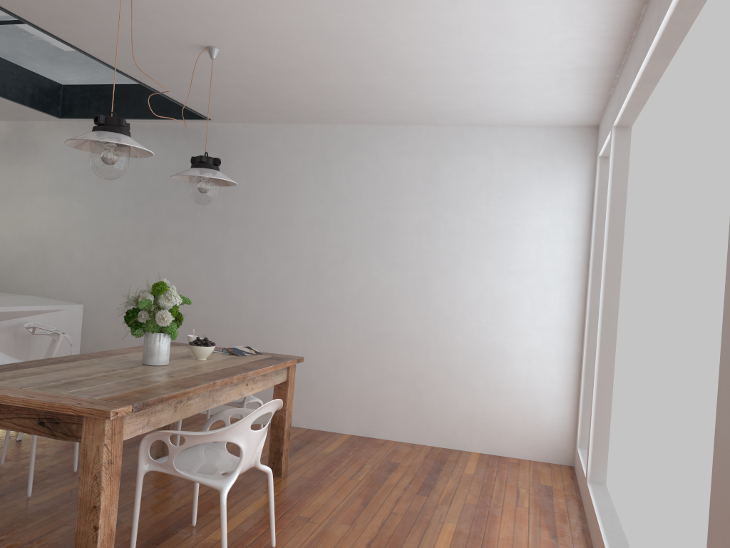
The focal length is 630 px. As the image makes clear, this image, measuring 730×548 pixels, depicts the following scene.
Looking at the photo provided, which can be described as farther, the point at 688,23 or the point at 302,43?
the point at 302,43

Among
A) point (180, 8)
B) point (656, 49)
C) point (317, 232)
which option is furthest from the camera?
point (317, 232)

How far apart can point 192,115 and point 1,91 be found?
4.92 ft

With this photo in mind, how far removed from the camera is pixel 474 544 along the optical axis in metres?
3.09

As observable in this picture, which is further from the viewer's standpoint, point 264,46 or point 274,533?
point 264,46

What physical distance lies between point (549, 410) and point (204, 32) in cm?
347

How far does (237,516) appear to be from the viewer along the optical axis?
3.22 meters

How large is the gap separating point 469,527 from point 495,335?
5.89 feet

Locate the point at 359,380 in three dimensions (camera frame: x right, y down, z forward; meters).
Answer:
(-0.04, 0.86, 5.08)

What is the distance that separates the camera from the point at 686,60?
18.5 feet

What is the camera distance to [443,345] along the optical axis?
16.1 ft

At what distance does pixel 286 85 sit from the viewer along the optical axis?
4230 millimetres

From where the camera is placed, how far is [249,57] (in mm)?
3733

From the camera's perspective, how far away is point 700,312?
564 cm

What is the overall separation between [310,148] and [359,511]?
2.98 metres

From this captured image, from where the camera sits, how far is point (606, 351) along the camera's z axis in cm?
369

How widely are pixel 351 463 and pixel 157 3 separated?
3.01 m

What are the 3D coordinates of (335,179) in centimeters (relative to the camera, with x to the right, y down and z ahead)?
(-24, -77, 518)

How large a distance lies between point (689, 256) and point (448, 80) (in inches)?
127

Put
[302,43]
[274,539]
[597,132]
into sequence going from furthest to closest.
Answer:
[597,132] → [302,43] → [274,539]

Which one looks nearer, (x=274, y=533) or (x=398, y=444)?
(x=274, y=533)

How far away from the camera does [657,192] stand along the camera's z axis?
5894 mm

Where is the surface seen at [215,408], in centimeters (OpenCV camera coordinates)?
(-128, 115, 540)
